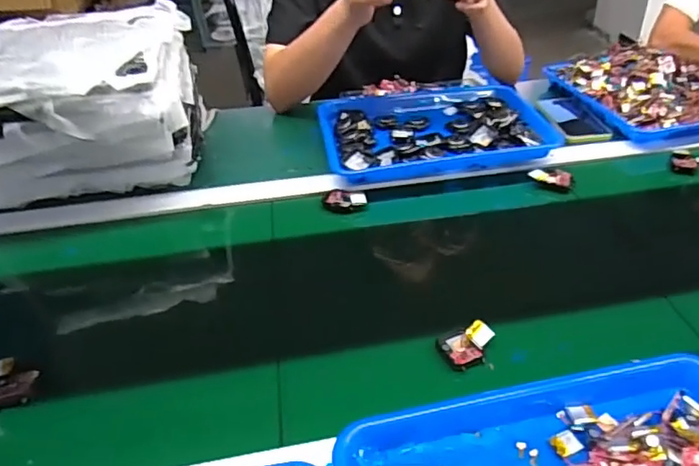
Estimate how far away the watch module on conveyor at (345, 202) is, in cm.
72.5
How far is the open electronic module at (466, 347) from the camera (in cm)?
51.5
